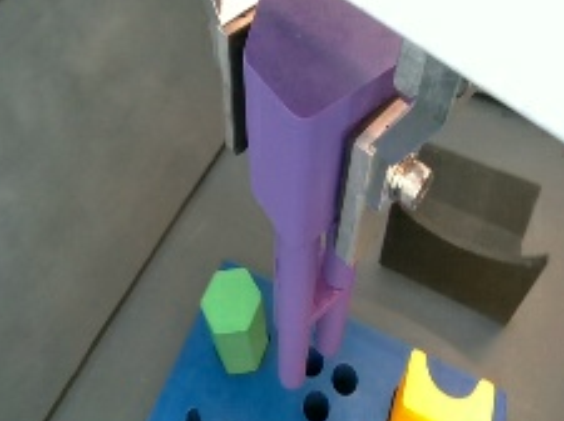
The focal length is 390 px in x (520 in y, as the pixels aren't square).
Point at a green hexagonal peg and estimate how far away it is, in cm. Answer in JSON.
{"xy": [231, 304], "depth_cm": 25.9}
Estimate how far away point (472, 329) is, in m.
0.348
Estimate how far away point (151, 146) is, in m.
0.408
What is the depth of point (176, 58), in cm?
43.2
